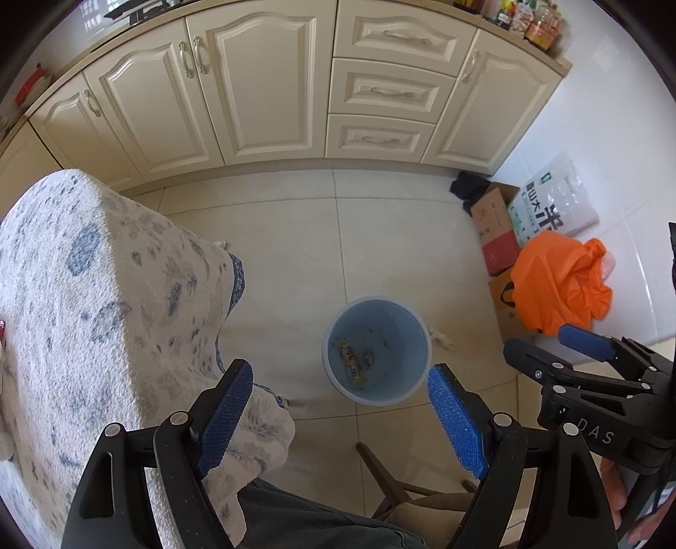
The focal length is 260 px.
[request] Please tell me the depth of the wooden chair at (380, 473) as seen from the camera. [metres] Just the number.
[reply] 0.483
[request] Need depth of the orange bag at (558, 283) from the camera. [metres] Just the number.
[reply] 0.524
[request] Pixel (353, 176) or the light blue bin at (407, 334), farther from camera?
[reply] pixel (353, 176)
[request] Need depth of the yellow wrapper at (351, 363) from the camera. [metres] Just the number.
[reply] 0.732
